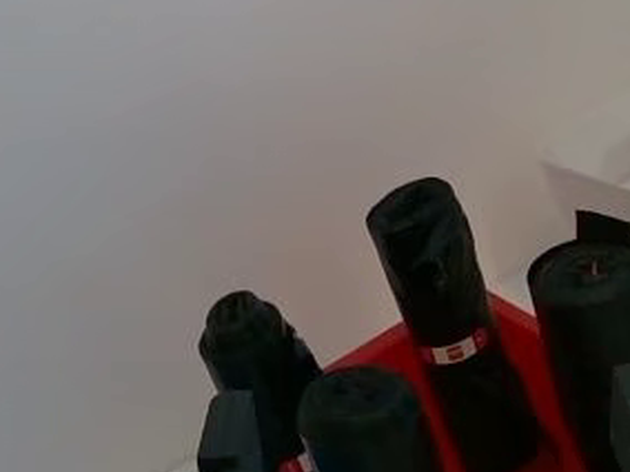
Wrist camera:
For the spot at (409, 103) versus the spot at (240, 315), the deeper object is the spot at (409, 103).
The camera sees the spot at (455, 422) at a depth of 0.451 m.
The estimated depth of the spot at (413, 14) from the camera is 0.550 m.
